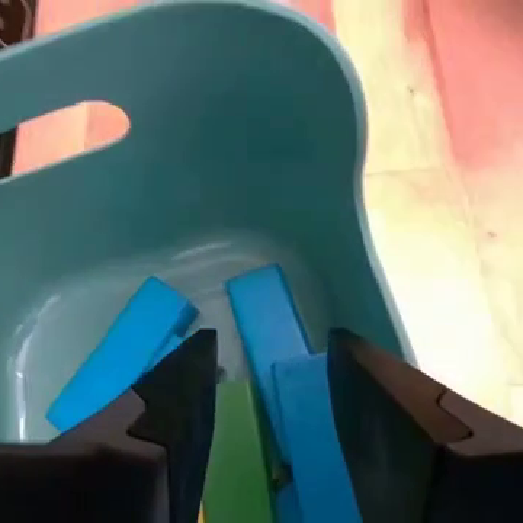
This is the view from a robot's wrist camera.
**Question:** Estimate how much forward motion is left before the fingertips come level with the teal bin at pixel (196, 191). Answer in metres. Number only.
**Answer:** 0.083

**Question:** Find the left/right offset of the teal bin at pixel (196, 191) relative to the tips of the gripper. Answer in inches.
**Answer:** 0.9 left

